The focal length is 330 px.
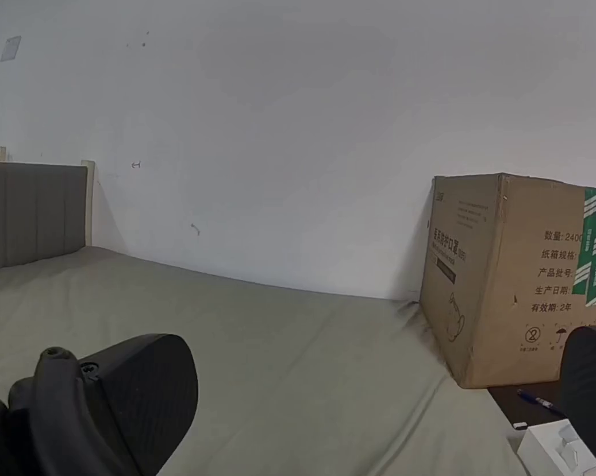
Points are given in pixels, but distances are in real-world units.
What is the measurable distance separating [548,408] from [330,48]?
4.405 ft

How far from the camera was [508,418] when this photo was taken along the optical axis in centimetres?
50.6

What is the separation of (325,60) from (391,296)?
96.5cm

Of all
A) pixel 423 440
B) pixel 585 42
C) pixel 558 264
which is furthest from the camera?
pixel 585 42

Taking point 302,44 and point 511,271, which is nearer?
point 511,271

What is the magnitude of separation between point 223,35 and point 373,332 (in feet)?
4.146

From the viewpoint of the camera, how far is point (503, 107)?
1.032 m

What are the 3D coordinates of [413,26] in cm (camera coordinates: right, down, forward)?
(42.8, -83.2, 104.2)

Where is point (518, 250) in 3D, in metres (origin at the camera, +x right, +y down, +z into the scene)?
(0.443, 0.040, 0.564)

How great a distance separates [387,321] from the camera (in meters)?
1.015

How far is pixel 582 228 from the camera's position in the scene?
525mm

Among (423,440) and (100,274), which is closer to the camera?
(423,440)

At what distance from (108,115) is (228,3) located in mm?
749

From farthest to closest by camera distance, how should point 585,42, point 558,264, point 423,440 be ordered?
point 585,42 > point 558,264 > point 423,440

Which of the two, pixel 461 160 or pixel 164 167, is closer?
pixel 461 160

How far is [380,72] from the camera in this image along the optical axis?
3.617ft

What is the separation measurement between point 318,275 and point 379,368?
1.873 feet

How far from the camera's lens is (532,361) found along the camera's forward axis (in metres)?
0.596

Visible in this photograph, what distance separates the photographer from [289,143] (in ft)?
3.971

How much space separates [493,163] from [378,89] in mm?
544

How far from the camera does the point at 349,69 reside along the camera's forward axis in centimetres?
112.2

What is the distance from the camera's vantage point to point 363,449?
474mm

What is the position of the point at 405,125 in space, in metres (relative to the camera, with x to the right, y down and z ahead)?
(0.396, -0.419, 1.122)
